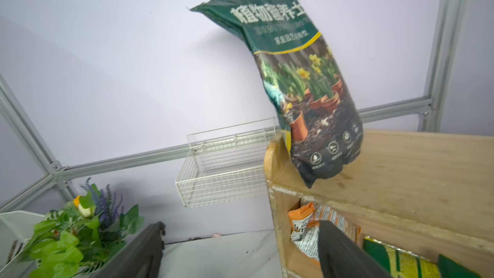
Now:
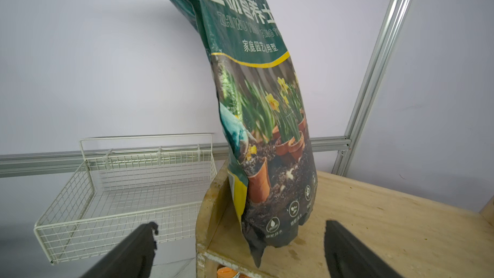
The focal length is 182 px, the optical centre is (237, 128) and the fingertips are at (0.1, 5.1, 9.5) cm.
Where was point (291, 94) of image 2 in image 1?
[323, 64]
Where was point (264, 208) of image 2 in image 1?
[305, 145]
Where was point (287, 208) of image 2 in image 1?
[326, 146]
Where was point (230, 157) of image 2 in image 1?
[278, 116]
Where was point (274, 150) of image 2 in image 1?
[308, 105]
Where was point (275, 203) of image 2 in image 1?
[314, 141]
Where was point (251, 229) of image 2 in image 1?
[299, 163]
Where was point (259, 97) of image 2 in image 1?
[290, 72]
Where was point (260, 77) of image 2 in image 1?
[291, 59]
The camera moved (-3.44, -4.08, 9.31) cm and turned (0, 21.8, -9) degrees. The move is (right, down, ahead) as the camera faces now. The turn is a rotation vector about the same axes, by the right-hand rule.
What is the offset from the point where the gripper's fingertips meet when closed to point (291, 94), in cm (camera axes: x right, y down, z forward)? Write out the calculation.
Match in image 1: (323, 64)
Lens distortion: small
Without the rotation = (323, 64) rotated by (0, -21.8, 9) degrees = (256, 78)
Parallax in x = 256 − 291 = -35 px
Pixels from centre = 256 − 237 = 19 px
Depth = (focal length × move right − pixels from centre × move ahead) / parallax = (182 × (-3.44) − 19 × 9.31) / (-35) = (-626.08 − 176.89) / (-35) = -802.97 / (-35) = 22.9 cm
Right of the camera ≈ 6.8 cm
Down from the camera ≈ -4.0 cm
Offset = (right, down, depth) − fingertips = (6.8, -4.0, 22.9) − (0.1, 5.1, 9.5) = (6.7, -9.1, 13.4) cm
Between the fingers? no
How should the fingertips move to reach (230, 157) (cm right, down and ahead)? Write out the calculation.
Match in image 1: (278, 116)
Lens distortion: small
Without the rotation = (278, 116) rotated by (0, -21.8, 9) degrees = (209, 117)
Parallax in y = 117 − 157 = -40 px
Pixels from centre = 117 − 128 = -11 px
Depth = (focal length × move down − pixels from centre × move ahead) / parallax = (182 × (-4.08) − (-11) × 9.31) / (-40) = (-742.56 − (-102.41)) / (-40) = -640.15 / (-40) = 16.0 cm
Right of the camera ≈ -0.6 cm
Down from the camera ≈ 2.4 cm
Offset = (right, down, depth) − fingertips = (-0.6, 2.4, 16.0) − (0.1, 5.1, 9.5) = (-0.7, -2.7, 6.5) cm
Between the fingers? no
